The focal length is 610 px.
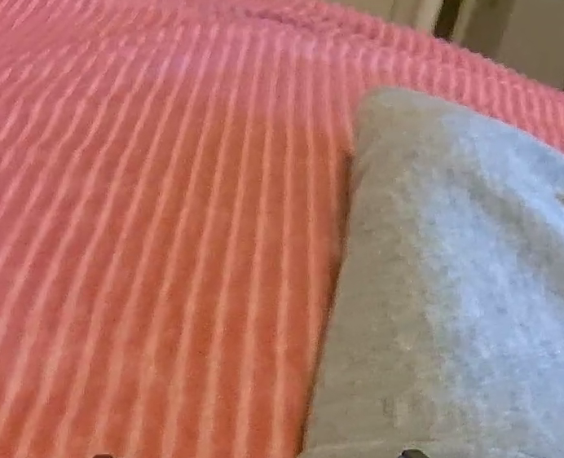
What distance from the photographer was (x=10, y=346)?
0.660 feet

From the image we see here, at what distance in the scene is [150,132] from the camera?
32.0cm

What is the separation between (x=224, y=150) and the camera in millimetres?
322

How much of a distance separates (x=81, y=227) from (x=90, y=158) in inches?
2.01

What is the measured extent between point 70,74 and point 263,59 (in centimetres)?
13.2

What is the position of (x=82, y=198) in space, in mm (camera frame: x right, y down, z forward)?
(-91, -16, 270)

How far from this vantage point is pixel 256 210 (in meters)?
0.29

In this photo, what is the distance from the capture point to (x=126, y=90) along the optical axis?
0.35m

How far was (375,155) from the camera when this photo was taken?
0.25 m

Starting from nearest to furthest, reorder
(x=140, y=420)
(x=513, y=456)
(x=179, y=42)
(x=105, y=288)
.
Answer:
1. (x=513, y=456)
2. (x=140, y=420)
3. (x=105, y=288)
4. (x=179, y=42)

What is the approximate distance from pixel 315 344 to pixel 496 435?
96mm

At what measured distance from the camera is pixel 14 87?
32.9 centimetres

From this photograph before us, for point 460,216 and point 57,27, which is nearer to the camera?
point 460,216

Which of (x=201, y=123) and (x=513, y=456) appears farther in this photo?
(x=201, y=123)

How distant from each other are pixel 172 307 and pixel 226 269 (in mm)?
33

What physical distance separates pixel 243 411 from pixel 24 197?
0.472ft

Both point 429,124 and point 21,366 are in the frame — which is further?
point 429,124

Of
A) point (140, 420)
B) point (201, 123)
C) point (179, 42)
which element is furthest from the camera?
point (179, 42)

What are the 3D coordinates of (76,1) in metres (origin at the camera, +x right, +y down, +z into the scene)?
(-0.159, -0.185, 0.443)

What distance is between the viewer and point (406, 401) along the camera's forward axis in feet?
0.52

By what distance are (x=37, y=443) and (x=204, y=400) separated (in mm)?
59

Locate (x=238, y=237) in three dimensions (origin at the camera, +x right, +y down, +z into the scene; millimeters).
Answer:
(-19, 4, 271)

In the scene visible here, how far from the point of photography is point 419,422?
15.0 cm
